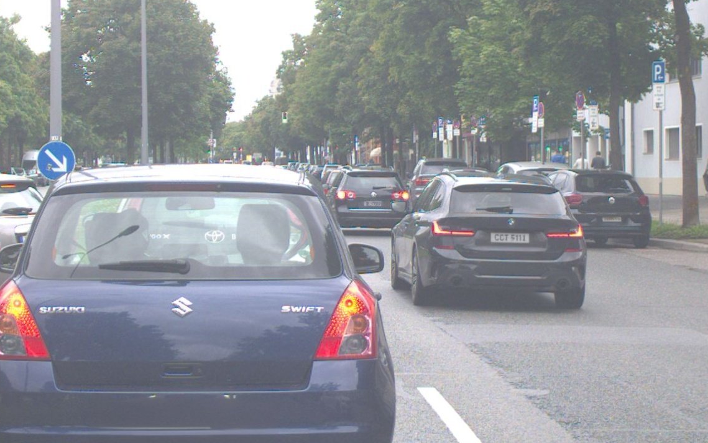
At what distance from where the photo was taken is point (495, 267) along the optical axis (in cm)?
2143

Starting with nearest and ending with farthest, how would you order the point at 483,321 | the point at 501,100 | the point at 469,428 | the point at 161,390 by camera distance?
the point at 161,390 < the point at 469,428 < the point at 483,321 < the point at 501,100

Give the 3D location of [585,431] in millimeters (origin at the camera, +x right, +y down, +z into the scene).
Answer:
(1326, 1195, 12294)

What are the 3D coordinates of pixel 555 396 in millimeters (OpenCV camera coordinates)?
(1329, 1143, 14150)

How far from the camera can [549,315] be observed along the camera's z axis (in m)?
21.8

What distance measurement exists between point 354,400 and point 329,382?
12cm

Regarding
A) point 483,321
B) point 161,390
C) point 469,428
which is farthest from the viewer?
point 483,321

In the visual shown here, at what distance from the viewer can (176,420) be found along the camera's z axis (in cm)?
799

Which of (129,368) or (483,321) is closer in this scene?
(129,368)

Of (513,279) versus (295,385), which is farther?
(513,279)

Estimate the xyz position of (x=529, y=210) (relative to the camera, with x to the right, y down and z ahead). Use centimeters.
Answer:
(177, -11, 2160)

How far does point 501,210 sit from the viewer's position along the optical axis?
71.8 feet

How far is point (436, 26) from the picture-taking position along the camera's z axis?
225 feet

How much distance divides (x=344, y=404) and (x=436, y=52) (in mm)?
57961

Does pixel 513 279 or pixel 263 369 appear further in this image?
pixel 513 279

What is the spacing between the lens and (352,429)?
8.06 meters

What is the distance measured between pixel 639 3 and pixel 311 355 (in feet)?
133

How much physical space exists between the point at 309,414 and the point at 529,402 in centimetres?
576

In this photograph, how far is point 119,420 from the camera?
26.3 feet

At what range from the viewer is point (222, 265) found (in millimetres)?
8056

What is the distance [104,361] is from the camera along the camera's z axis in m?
8.06

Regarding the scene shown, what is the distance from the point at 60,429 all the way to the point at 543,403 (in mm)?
6134

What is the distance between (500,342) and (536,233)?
129 inches
